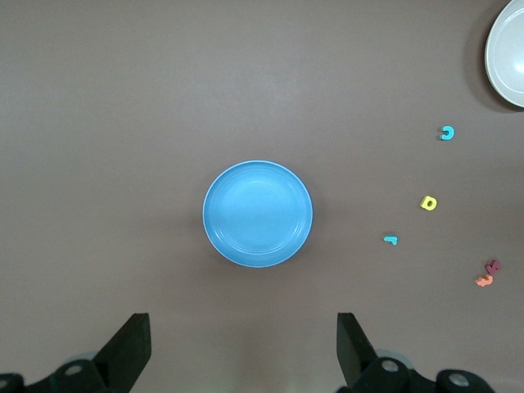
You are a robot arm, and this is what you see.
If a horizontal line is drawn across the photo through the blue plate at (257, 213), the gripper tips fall below it.
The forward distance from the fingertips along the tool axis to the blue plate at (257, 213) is 427 mm.
